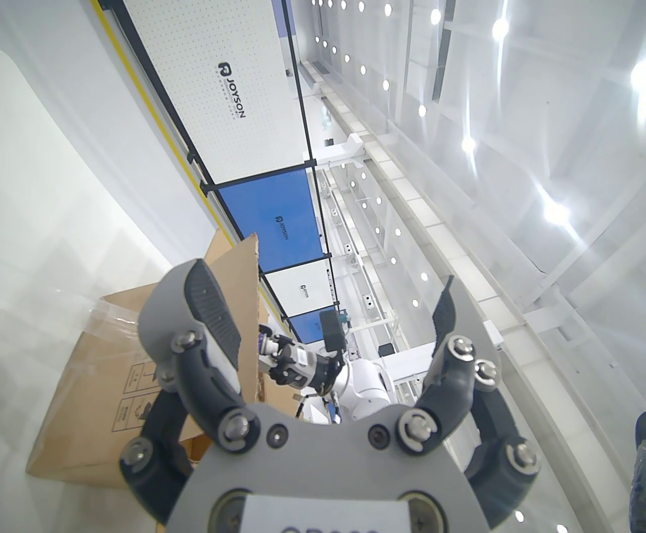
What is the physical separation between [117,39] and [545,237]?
5.911 meters

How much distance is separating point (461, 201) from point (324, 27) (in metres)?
7.897

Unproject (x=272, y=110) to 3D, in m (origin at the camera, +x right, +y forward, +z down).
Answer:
(-0.494, 2.072, -1.372)

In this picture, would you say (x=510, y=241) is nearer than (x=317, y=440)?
No

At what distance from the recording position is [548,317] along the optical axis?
4.277 m

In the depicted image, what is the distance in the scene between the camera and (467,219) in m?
5.389

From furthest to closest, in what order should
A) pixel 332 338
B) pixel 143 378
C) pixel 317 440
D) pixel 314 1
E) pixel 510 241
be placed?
1. pixel 314 1
2. pixel 510 241
3. pixel 332 338
4. pixel 143 378
5. pixel 317 440

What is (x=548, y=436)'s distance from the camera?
392.5 centimetres

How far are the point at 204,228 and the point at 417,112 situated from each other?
19.707 ft

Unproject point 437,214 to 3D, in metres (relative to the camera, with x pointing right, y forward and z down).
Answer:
(2.755, 6.042, -1.302)

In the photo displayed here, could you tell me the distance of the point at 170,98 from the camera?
1.840 meters

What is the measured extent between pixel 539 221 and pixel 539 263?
0.761 meters

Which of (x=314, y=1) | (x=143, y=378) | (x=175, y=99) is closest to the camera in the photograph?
(x=143, y=378)

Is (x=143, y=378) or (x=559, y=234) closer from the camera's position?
(x=143, y=378)

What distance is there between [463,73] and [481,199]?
2.503 m

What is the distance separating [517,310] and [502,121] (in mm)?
3578

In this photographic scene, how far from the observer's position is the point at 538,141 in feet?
12.091

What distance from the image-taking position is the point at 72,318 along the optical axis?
0.305 metres

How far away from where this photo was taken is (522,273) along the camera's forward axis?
452.3cm

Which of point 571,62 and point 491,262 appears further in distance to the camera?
point 491,262

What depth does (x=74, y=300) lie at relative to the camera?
314mm

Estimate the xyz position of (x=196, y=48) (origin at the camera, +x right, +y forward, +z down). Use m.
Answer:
(-0.975, 1.654, -1.601)

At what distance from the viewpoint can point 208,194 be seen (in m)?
2.536
